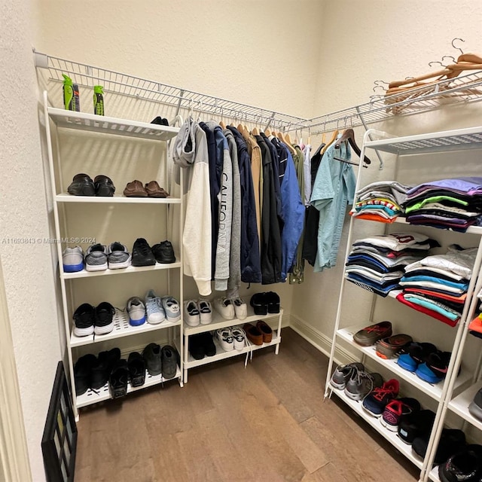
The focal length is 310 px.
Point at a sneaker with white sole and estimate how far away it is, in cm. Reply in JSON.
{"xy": [154, 308], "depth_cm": 162.0}
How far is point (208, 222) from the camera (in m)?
1.376
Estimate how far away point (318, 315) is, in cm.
213.1
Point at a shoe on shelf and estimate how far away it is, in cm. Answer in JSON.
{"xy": [443, 445], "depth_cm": 124.6}
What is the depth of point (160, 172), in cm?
170.3
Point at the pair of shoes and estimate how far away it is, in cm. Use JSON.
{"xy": [91, 186], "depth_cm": 134.8}
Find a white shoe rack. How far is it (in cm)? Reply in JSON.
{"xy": [93, 206], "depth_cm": 157.3}
